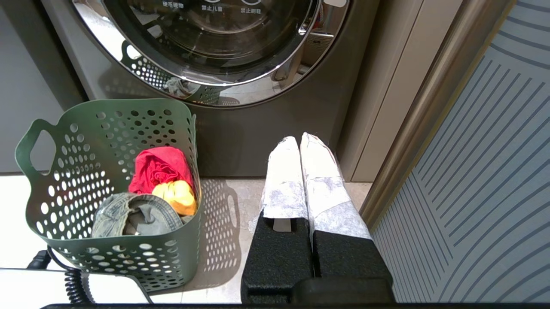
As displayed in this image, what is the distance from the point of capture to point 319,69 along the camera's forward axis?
62.5cm

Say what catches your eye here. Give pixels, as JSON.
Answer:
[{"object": "green laundry basket", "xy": [112, 193]}]

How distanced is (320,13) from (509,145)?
1.364ft

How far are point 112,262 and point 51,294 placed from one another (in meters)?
0.085

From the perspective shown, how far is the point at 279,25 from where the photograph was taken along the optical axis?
55.7 centimetres

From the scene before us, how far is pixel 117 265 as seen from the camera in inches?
18.69

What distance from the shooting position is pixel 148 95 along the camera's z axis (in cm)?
65.0

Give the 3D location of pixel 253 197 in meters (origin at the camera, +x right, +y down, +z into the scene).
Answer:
(-0.065, 0.134, 0.843)

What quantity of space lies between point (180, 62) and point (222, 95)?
11.2cm

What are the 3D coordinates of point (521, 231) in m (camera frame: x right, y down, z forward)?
(0.214, 0.068, 0.235)

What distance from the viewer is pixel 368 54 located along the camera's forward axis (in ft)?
2.206

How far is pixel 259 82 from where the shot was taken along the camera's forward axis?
2.047 feet

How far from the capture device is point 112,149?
69.8cm

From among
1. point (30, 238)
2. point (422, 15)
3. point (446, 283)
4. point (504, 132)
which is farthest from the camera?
point (30, 238)

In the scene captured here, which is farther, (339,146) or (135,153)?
(339,146)

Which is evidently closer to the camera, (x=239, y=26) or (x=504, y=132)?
(x=504, y=132)

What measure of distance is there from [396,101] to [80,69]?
28.95 inches

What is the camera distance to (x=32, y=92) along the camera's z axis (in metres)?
0.655
